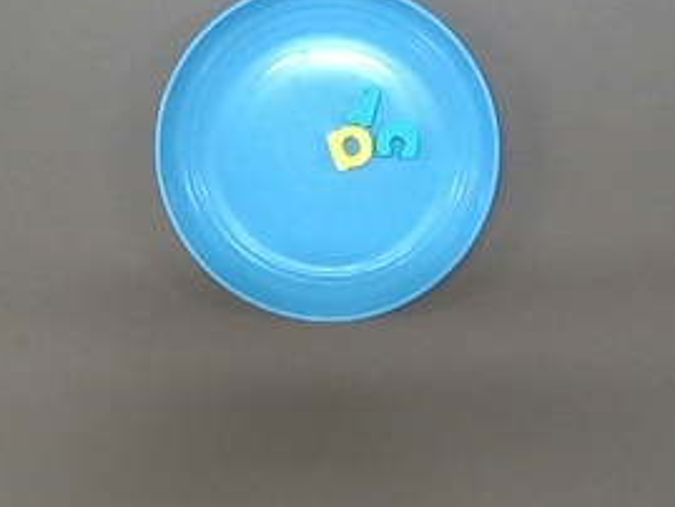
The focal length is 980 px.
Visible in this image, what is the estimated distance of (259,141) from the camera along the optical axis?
0.570 metres

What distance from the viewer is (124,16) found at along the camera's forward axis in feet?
1.853

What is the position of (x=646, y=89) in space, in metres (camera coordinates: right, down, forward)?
(0.180, -0.096, 0.564)

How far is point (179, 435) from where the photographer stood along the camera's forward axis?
0.611 m

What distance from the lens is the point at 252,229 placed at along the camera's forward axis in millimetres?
579

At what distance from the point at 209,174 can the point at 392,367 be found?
16.2cm

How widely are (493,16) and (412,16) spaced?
51mm

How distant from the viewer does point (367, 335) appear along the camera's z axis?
59.6 centimetres

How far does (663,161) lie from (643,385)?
0.136 meters

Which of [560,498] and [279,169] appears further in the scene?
[560,498]

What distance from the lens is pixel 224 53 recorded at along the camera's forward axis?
0.553 m

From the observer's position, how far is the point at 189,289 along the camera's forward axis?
0.594 m

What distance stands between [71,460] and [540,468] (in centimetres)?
29.3

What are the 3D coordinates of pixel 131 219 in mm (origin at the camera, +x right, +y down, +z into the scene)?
(-125, -21, 587)

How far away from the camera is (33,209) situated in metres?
0.588

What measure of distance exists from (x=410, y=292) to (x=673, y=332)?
16.4 centimetres

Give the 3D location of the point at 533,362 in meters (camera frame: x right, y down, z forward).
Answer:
(0.119, 0.065, 0.597)

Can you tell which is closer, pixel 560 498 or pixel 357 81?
pixel 357 81

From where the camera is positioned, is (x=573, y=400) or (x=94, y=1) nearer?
(x=94, y=1)

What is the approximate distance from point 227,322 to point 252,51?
0.540 feet

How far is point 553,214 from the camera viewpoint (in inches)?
22.85
